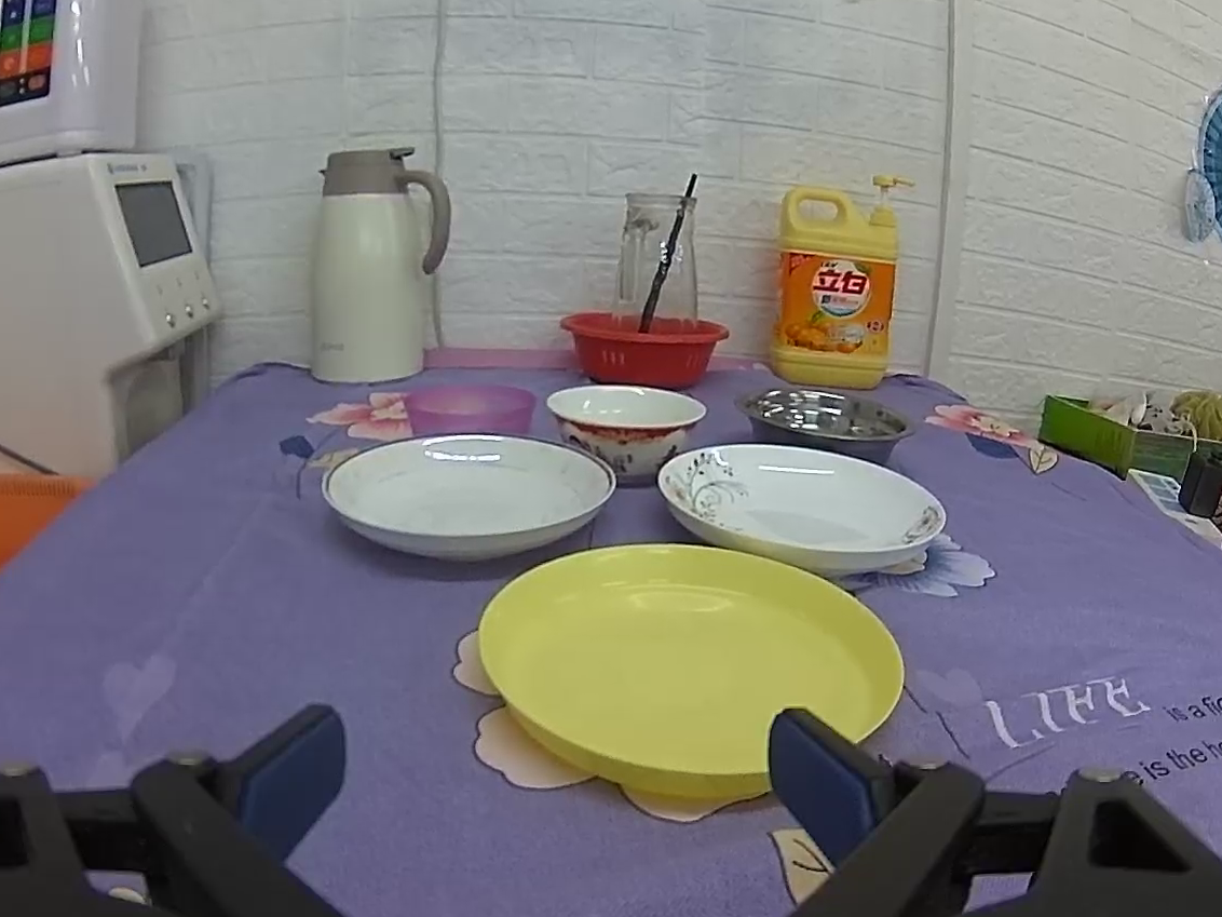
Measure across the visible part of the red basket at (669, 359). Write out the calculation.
True span ~ 14.4 cm
Edges: (575, 346), (710, 356)
Apparent span = sqrt((710 - 575)**2 + (356 - 346)**2) = 135 px
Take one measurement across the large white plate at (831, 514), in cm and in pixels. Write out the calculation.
True span ~ 17.4 cm
Edges: (663, 469), (931, 541)
Apparent span = sqrt((931 - 663)**2 + (541 - 469)**2) = 278 px
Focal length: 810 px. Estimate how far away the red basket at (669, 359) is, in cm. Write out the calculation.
Depth = focal length * true span / apparent span = 810 * 14.4 / 135 = 86.4 cm
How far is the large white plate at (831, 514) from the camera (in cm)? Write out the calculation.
Depth = focal length * true span / apparent span = 810 * 17.4 / 278 = 50.7 cm
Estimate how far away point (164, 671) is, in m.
0.320
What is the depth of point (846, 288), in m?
0.870
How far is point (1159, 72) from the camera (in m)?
0.871
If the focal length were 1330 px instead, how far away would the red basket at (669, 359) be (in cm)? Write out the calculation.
Depth = focal length * true span / apparent span = 1330 * 14.4 / 135 = 141.9 cm
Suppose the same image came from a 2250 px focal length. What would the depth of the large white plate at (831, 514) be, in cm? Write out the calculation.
Depth = focal length * true span / apparent span = 2250 * 17.4 / 278 = 140.8 cm
